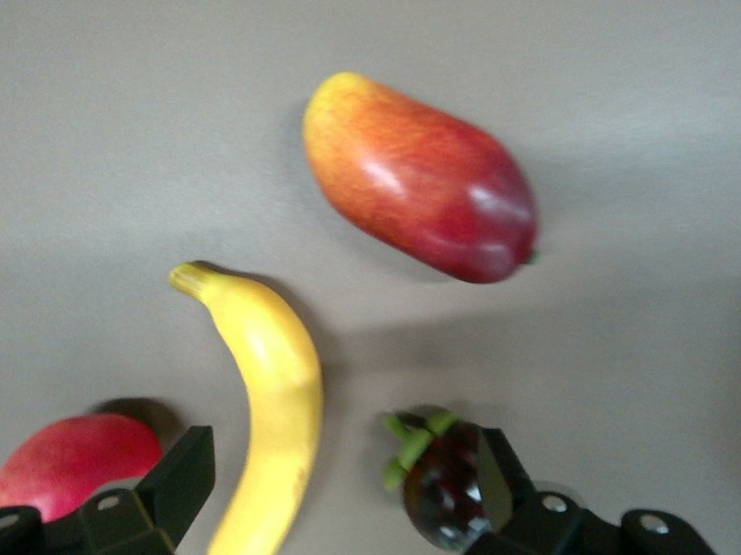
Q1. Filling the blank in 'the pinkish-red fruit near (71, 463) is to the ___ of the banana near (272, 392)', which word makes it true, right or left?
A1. left

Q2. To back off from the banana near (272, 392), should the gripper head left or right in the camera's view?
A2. right

